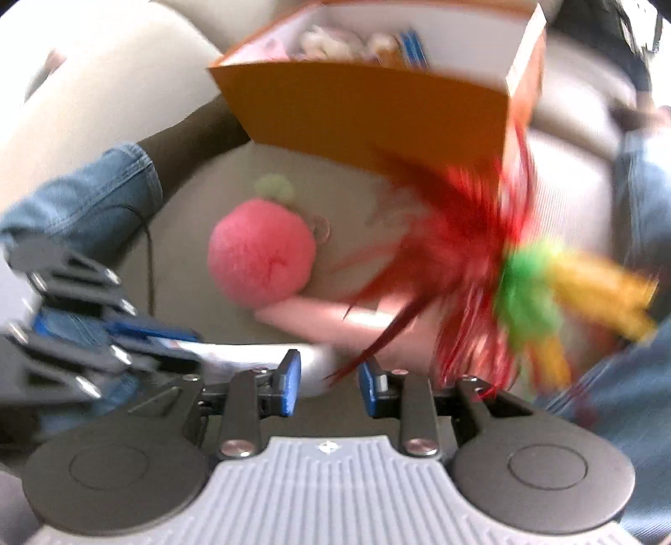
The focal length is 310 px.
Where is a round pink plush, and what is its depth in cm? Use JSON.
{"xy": [262, 252], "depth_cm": 18.4}
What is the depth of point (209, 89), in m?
0.413
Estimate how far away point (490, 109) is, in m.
0.136
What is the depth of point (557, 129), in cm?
22.7
